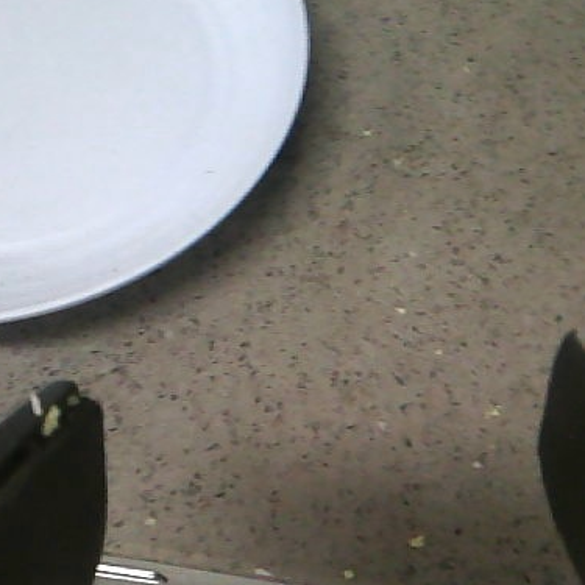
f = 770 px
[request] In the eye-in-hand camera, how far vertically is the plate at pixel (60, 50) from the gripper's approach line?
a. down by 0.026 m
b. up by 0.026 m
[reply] b. up by 0.026 m
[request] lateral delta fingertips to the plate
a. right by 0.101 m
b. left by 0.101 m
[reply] b. left by 0.101 m
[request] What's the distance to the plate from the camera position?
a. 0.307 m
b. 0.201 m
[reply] a. 0.307 m
